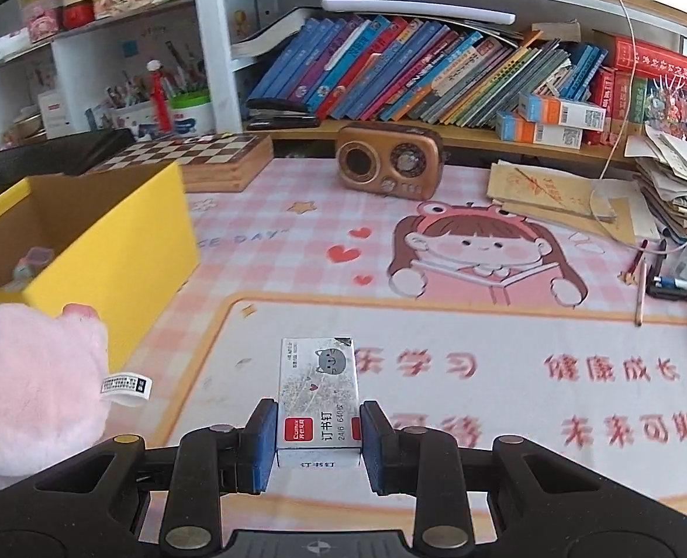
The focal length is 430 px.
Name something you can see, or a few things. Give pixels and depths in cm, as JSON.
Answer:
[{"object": "chessboard case", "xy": [210, 153], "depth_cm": 62.2}, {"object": "brown retro radio", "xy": [388, 162], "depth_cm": 54.3}, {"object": "plush", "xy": [11, 387], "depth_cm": 12.5}]

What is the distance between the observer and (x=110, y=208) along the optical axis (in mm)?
431

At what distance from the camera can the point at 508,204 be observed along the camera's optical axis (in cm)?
54.4

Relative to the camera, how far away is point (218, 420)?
289mm

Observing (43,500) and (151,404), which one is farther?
(151,404)

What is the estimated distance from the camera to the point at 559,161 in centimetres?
66.1

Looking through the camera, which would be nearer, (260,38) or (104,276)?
(104,276)

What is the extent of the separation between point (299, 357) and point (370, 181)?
17.41 inches

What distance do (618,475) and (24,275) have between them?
0.594 m

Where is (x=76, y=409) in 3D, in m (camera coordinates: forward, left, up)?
(0.147, 0.108, -0.052)

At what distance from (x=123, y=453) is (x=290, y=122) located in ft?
2.373

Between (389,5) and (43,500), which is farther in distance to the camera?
(389,5)

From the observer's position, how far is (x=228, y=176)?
0.593m

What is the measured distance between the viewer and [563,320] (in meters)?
0.365

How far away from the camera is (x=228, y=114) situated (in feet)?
2.285

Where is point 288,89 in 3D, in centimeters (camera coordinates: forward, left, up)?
(73.6, 9.5, 34.5)

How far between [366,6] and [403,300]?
50.5 centimetres

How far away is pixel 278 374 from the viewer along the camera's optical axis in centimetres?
32.7
